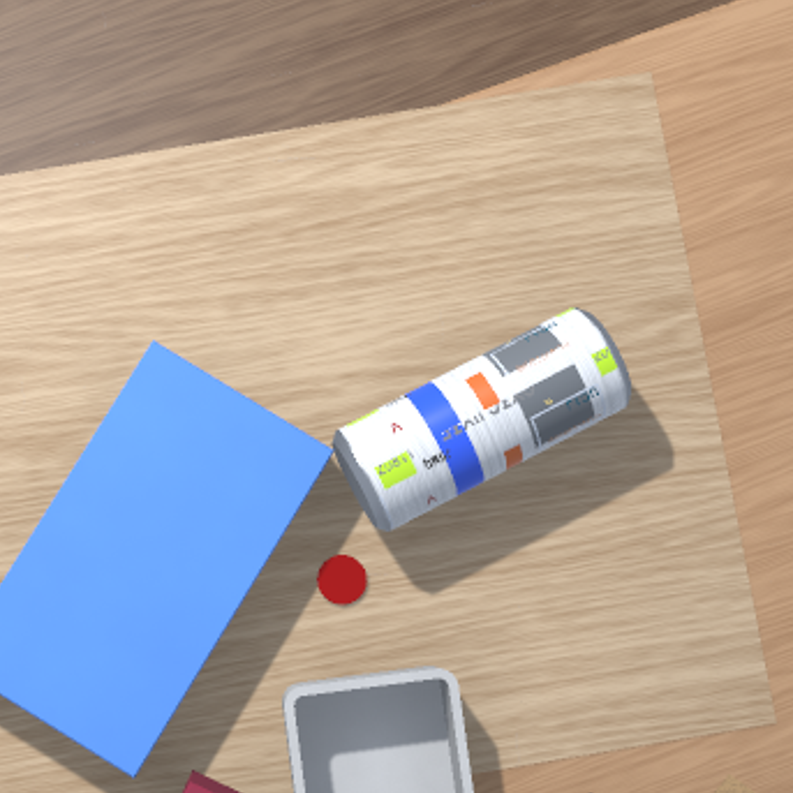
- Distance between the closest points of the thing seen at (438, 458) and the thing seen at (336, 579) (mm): 22 mm
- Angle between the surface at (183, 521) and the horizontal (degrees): 0 deg
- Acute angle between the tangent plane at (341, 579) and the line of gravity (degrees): 90 deg
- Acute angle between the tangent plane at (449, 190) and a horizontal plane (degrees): 0 deg
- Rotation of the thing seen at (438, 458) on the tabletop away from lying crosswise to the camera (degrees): 28 deg
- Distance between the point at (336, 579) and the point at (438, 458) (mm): 85 mm
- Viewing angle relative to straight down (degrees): 9 deg
